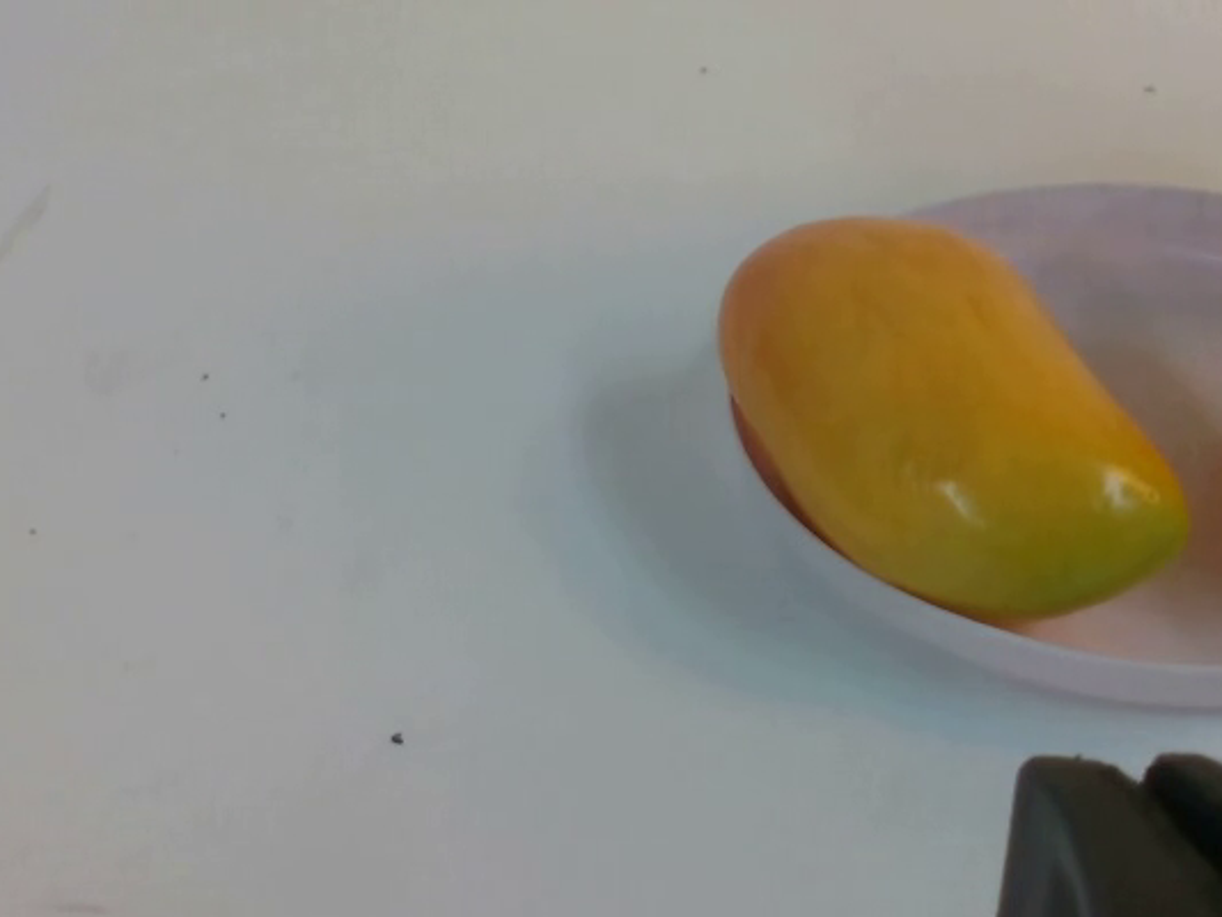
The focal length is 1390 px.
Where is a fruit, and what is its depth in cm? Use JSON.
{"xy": [929, 422], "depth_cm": 26.6}
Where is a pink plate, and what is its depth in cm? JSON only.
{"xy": [1142, 273], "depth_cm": 38.2}
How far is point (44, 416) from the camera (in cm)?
38.8
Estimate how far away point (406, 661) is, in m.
0.306
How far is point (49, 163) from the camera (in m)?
0.508
